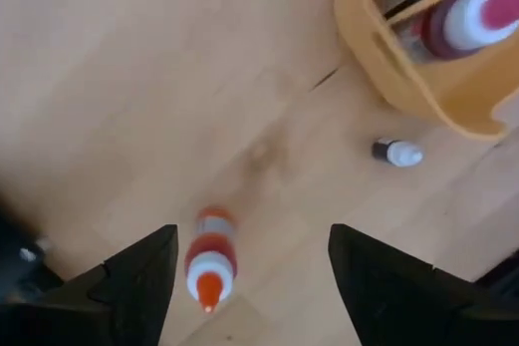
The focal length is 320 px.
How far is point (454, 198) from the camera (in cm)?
27.7
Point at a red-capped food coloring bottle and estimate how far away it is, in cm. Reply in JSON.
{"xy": [446, 33], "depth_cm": 16.9}
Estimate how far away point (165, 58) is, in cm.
25.5
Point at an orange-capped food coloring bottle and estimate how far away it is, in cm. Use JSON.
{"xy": [209, 258], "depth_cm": 19.3}
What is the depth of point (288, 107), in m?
0.262
